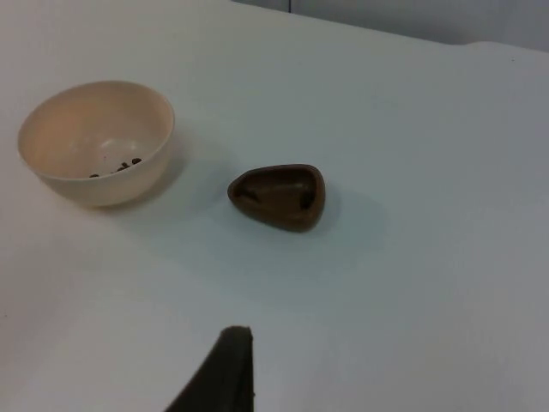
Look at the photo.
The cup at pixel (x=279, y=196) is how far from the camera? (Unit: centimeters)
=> 51.5
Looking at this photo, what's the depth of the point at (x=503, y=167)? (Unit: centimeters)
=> 54.7
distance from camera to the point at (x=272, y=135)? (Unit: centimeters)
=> 58.9
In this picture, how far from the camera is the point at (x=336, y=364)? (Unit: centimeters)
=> 40.9
